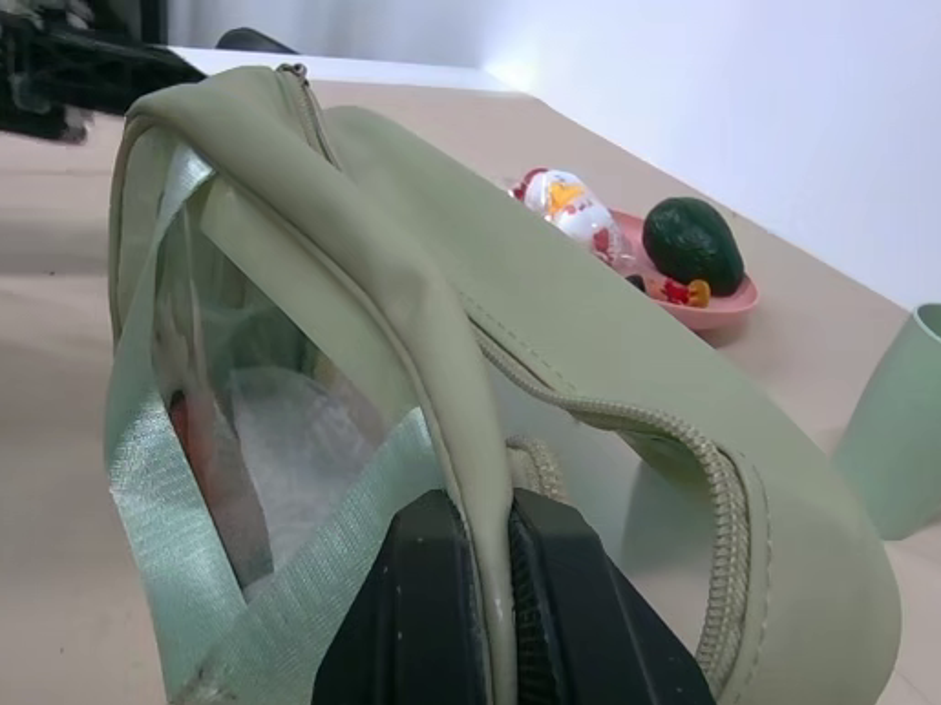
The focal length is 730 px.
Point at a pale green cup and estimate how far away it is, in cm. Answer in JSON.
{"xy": [921, 437], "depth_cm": 33.2}
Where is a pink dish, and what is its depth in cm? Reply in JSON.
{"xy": [722, 311], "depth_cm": 48.1}
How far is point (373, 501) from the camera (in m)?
0.10
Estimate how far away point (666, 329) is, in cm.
13.6
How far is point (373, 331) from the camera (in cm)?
11.8
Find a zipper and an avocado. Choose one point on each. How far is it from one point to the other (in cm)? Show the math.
Zipper: at (718, 647), depth ≈ 8.3 cm
Avocado: at (691, 245), depth ≈ 53.4 cm
Gap across the image ≈ 24.0 cm
Depth gap = 53.4 − 8.3 = 45.1 cm
Total distance = √(gap across the image² + depth gap²) = √(24.0² + 45.1²) = 51.1 cm
